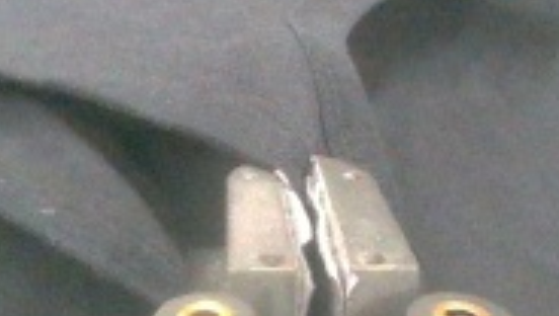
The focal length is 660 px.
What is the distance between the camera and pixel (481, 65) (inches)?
9.9 inches

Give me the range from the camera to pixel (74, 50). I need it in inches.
8.0 inches

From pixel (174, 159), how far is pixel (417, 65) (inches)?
4.2 inches

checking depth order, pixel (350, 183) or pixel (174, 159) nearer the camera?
Pixel (350, 183)

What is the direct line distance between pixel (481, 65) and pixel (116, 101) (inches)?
5.6 inches

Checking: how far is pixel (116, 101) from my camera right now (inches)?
6.9 inches

